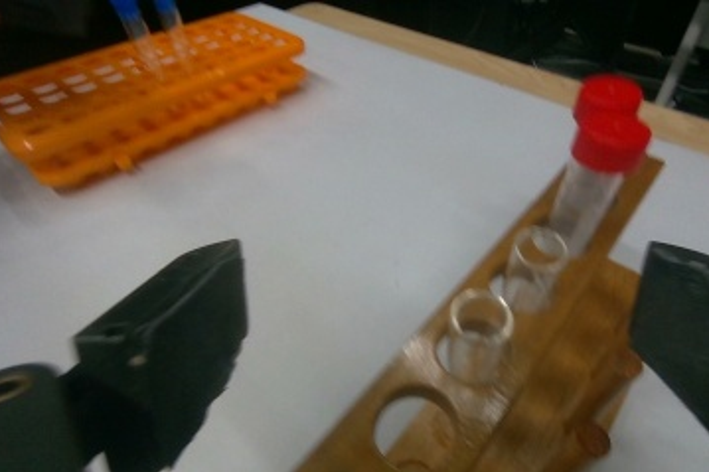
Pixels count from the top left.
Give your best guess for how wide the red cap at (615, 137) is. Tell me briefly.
Looks like 20 mm.
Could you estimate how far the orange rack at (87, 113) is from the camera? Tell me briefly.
Roughly 310 mm.
